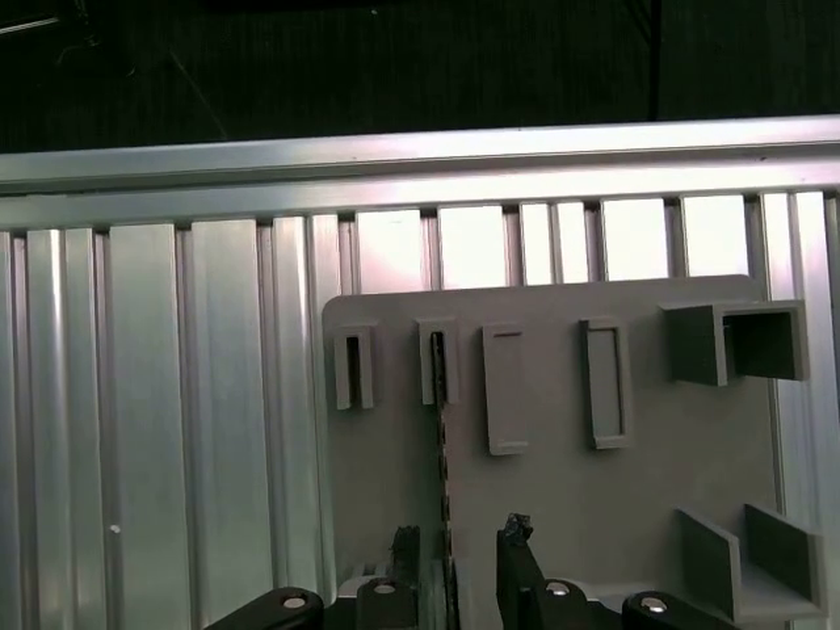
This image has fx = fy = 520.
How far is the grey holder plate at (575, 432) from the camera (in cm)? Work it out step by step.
Real size ≈ 20.6 cm
Edges: (332, 470), (771, 447)
Apparent size = √((771 - 332)² + (470 - 447)²) = 440 px
Depth = focal length × real size / apparent size = 520 × 20.6 / 440 = 24.3 cm
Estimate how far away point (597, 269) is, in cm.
25.2
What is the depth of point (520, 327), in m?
0.234
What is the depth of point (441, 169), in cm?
24.9
